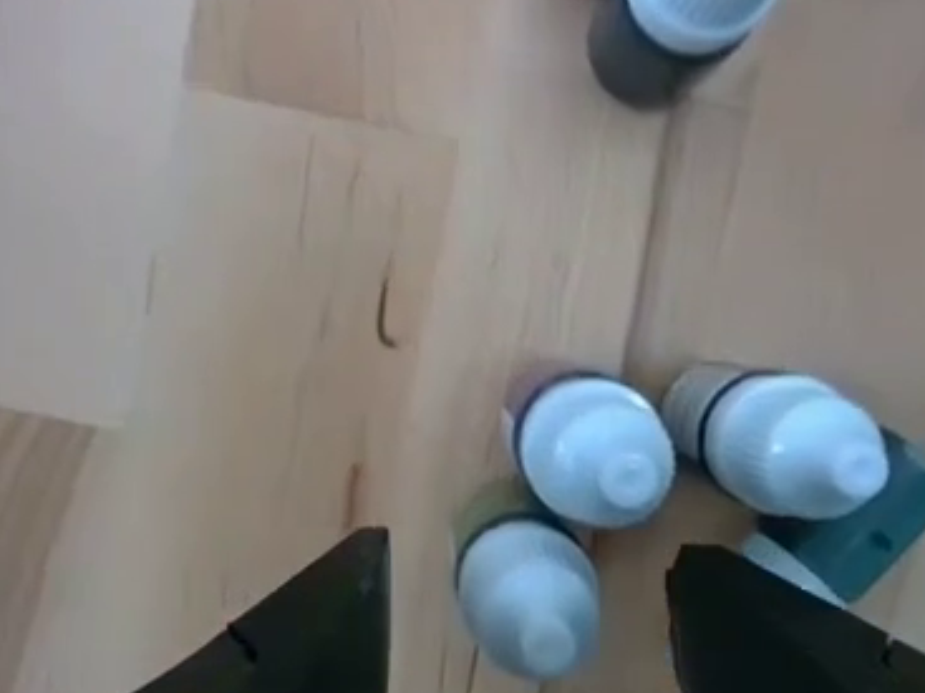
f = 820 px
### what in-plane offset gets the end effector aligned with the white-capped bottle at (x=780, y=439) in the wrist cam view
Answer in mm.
right by 26 mm, up by 22 mm

